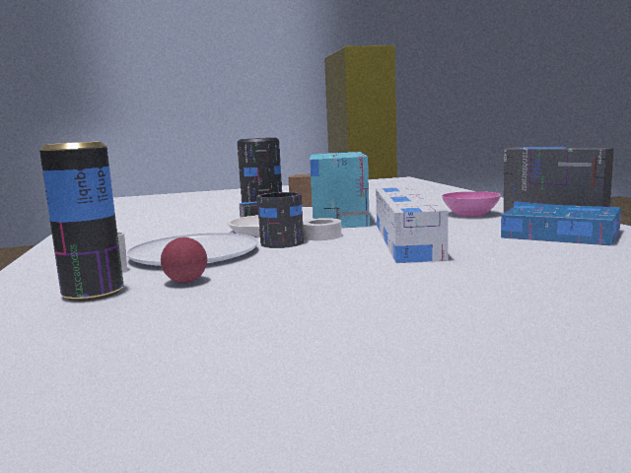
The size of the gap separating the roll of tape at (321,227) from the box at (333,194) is 2.5 centimetres.
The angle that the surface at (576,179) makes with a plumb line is 0°.
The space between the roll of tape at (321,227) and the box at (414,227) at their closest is 4.9 centimetres.
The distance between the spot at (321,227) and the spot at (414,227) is 15.6 centimetres.
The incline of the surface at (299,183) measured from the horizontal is 90°.
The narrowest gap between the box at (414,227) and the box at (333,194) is 1.0 centimetres.
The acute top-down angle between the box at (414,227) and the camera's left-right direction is 89°.
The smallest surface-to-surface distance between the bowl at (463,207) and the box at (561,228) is 5.9 centimetres.
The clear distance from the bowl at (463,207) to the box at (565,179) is 0.8 centimetres.
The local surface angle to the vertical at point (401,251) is 0°.
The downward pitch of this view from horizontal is 12°.
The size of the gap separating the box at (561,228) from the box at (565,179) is 1.2 centimetres.
